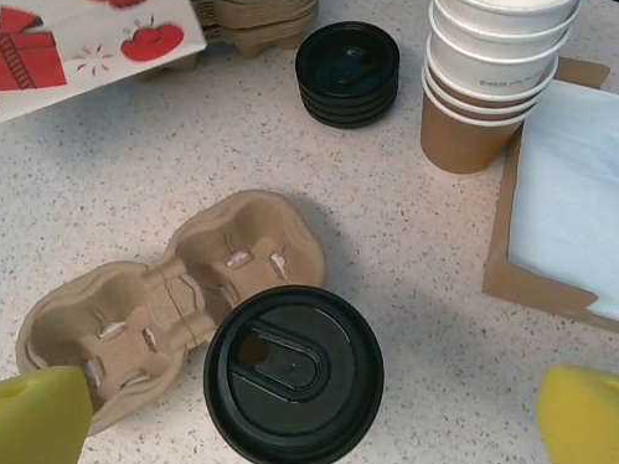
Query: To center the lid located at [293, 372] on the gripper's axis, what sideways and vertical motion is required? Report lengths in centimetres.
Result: In gripper coordinates, pointing the fingers straight at the lid located at [293, 372] calls for a shift of 0.7 centimeters left and 9.9 centimeters down.
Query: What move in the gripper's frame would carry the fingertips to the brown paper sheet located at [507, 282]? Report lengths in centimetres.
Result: Move 13.9 centimeters right, 12.2 centimeters down and 21.3 centimeters forward.
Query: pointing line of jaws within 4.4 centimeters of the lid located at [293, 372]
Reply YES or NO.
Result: NO.
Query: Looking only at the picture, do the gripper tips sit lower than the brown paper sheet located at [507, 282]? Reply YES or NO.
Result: YES.
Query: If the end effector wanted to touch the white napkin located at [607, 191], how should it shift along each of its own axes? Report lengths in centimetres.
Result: In the gripper's frame, the offset from the fingertips to the white napkin located at [607, 191] is 23.0 centimeters right, 7.9 centimeters down and 27.2 centimeters forward.
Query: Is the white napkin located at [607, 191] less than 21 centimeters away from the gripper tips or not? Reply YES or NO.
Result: NO.
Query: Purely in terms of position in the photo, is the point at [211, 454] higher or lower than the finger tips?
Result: In the photo, the point at [211, 454] appears lower than the finger tips.
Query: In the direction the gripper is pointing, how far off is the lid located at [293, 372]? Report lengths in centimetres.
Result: It's 10.4 centimeters.
